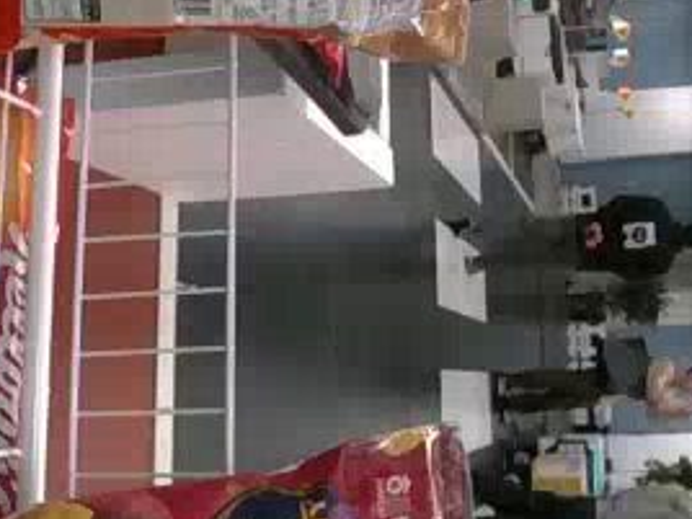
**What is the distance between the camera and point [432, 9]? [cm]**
45.5

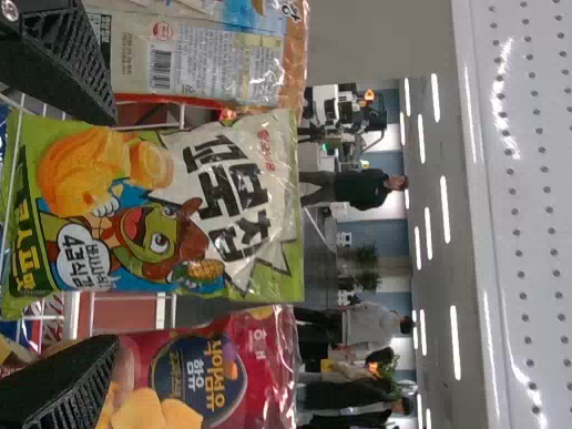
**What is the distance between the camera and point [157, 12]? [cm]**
36.1

